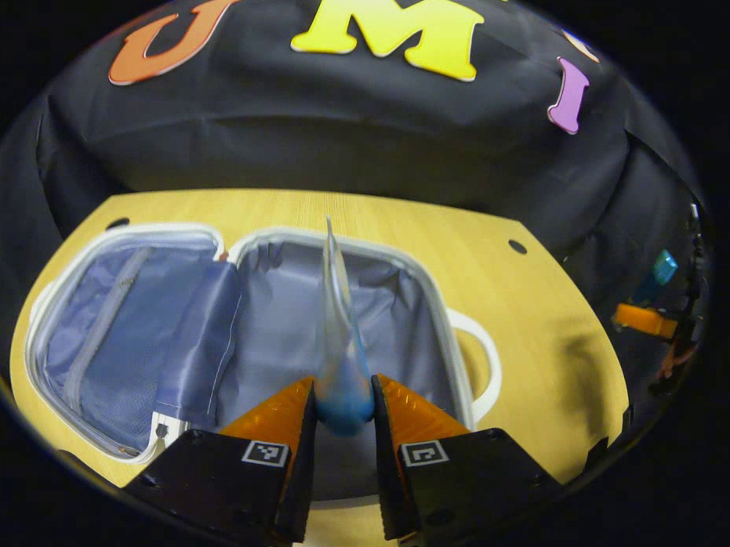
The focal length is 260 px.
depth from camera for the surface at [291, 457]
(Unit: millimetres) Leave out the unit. 60
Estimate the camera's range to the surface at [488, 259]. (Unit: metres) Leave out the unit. 0.440
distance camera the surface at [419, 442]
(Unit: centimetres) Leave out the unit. 6.6
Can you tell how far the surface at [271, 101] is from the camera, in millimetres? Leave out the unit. 308
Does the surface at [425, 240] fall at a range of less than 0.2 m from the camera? no
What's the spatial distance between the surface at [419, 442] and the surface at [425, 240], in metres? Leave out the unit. 0.405
